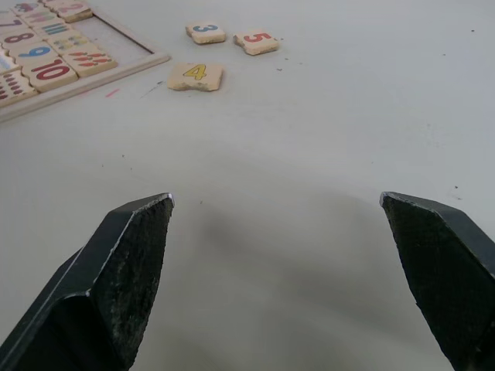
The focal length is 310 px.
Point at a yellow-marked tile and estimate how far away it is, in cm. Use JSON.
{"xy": [258, 42], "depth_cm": 23.8}
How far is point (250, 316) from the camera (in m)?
0.100
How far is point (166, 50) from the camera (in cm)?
23.9
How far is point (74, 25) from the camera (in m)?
0.275
